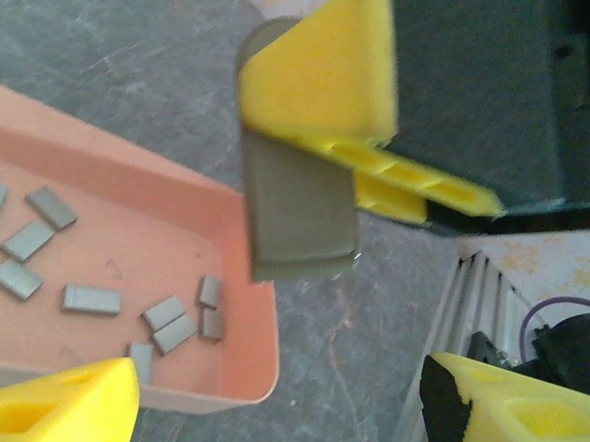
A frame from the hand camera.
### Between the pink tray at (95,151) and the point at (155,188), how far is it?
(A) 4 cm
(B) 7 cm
A

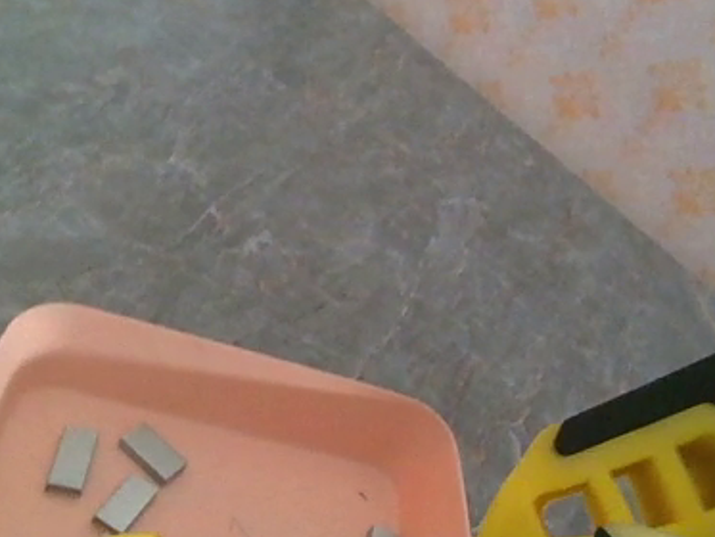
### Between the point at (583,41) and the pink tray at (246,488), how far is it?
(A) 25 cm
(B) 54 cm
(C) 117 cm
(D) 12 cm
B

